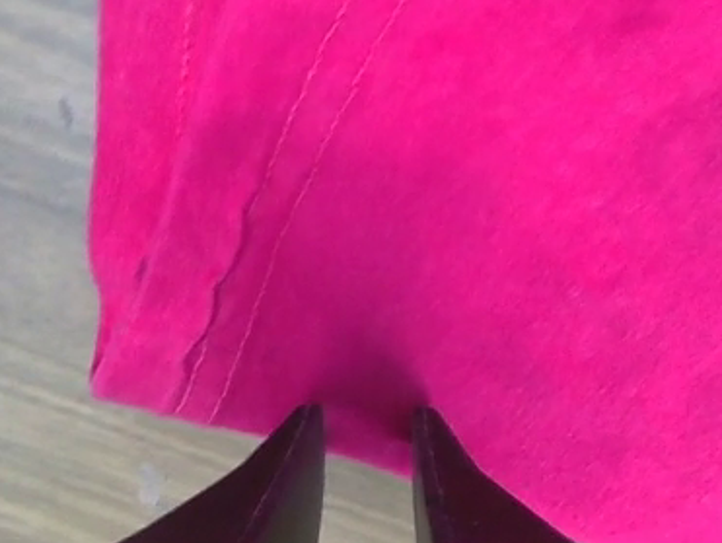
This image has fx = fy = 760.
Which is nearer to us in this shot, the point at column 195, row 172 or the point at column 376, row 493? -> Closer: the point at column 195, row 172
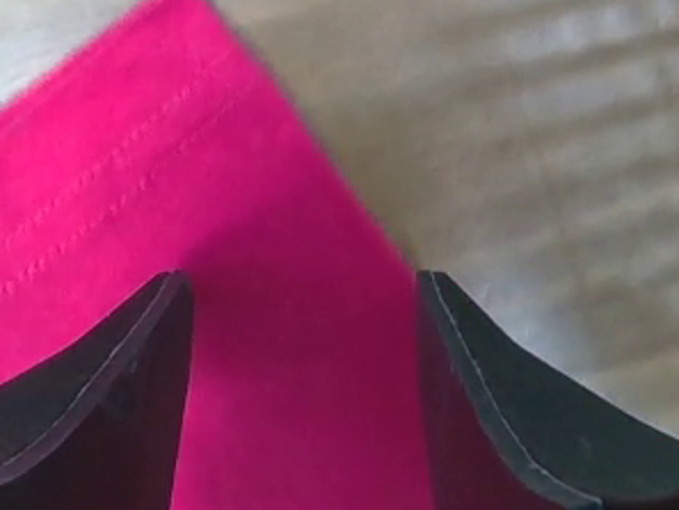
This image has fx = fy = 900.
Which is nearer to us in this shot, the point at column 275, row 40 or the point at column 302, row 504? -> Closer: the point at column 275, row 40
